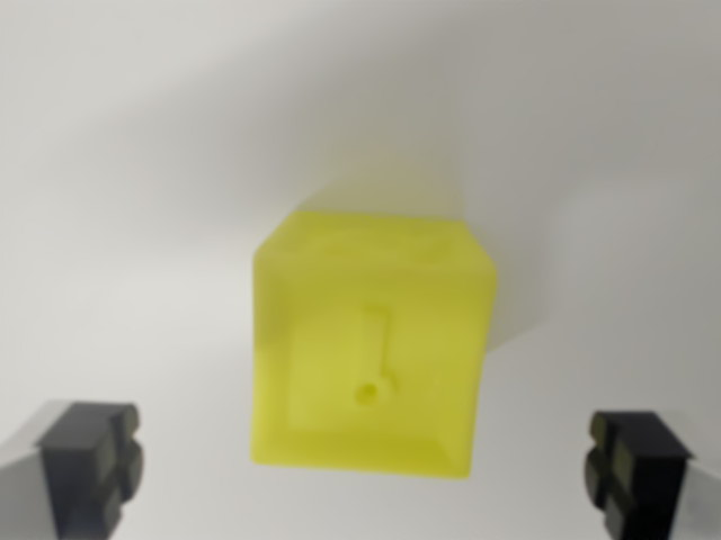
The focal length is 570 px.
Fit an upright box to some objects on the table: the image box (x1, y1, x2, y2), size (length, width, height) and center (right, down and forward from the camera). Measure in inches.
yellow cube: [251, 212, 496, 477]; [2.1, 2.1, 2.1]; [0.1, 0.6, 6.2] in

